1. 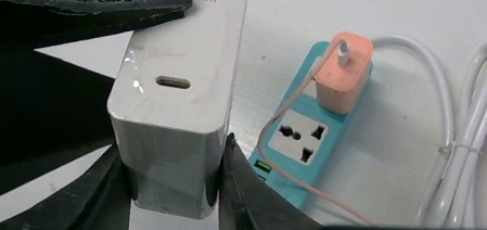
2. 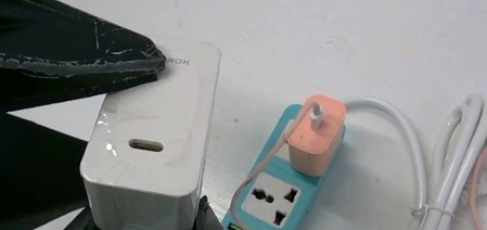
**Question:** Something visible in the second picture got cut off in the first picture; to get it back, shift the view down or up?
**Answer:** up

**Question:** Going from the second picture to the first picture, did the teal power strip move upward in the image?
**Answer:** yes

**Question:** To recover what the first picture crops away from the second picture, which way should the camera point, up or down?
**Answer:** up

